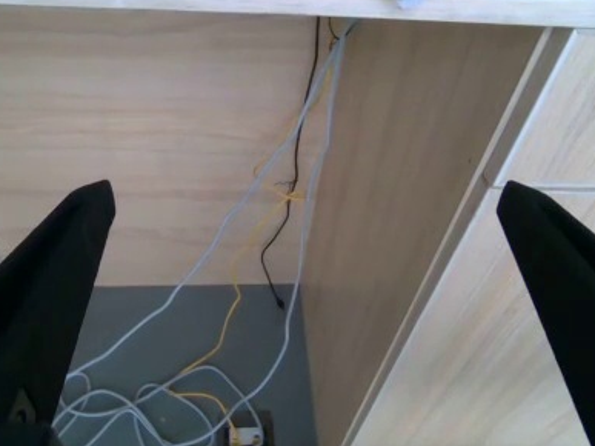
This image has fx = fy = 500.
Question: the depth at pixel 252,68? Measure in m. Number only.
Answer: 0.900

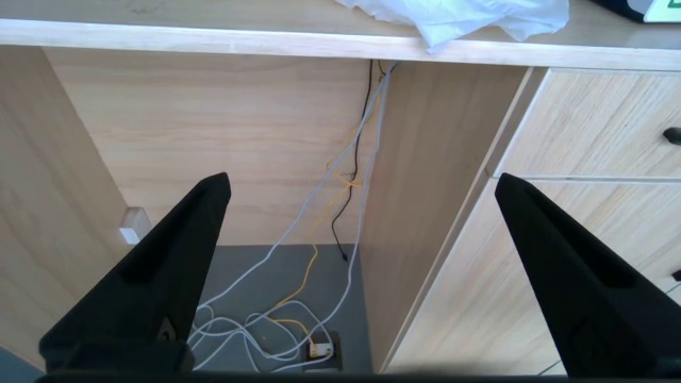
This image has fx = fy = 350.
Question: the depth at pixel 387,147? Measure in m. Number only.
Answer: 0.895

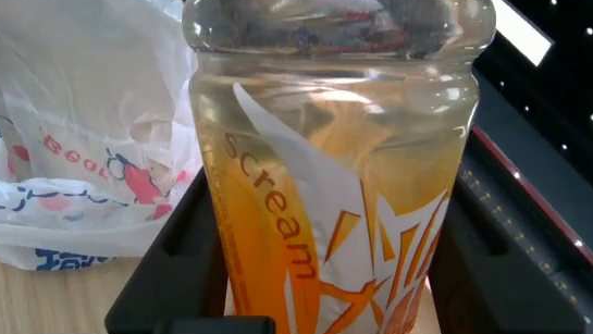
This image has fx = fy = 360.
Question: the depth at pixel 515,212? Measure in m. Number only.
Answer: 2.029

